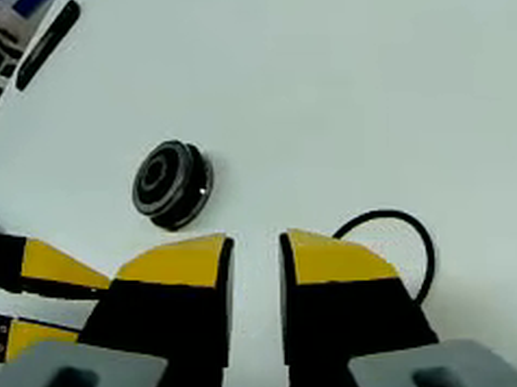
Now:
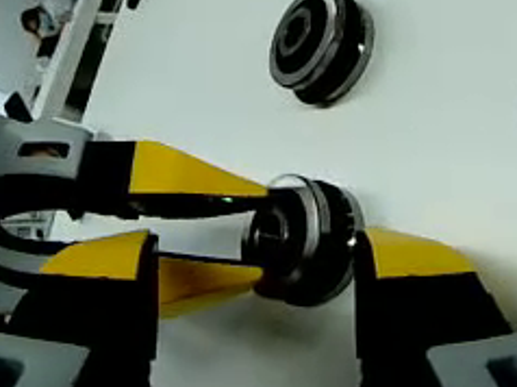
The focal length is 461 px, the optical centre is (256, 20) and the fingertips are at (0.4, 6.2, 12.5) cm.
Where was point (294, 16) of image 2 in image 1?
[154, 161]
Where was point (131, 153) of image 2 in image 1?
[23, 246]
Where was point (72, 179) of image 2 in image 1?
out of view
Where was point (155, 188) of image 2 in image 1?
[40, 275]
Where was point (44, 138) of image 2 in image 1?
out of view
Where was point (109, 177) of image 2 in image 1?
[5, 261]
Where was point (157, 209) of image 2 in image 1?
[39, 290]
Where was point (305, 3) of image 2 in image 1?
[163, 152]
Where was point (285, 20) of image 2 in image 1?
[147, 163]
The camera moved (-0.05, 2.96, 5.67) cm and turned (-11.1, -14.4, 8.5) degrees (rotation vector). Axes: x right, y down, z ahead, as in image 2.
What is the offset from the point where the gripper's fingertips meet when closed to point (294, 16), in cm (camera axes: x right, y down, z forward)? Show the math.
Match in image 1: (154, 161)
Lens distortion: too large to triangulate
Depth ≈ 17.7 cm
Right of the camera = (x - centre x) * depth / focal length = (294 - 256) * 17.7 / 461 = 1.5 cm
Down from the camera = (y - centre y) * depth / focal length = (16 - 20) * 17.7 / 461 = -0.2 cm
From the fingertips = (right, down, depth) - fingertips = (1.5, -0.2, 17.7) - (0.4, 6.2, 12.5) = (1.1, -6.4, 5.2) cm
If I closed now, would that point be between the fingertips? no
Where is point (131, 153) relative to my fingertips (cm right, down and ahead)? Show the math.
Match in image 1: (23, 246)
Lens distortion: too large to triangulate
Depth ≈ 15.1 cm
Right of the camera ≈ -4.3 cm
Down from the camera ≈ 4.6 cm
From the fingertips = (right, down, depth) - fingertips = (-4.3, 4.6, 15.1) - (0.4, 6.2, 12.5) = (-4.7, -1.6, 2.6) cm
If I closed now, would that point be between the fingertips? no
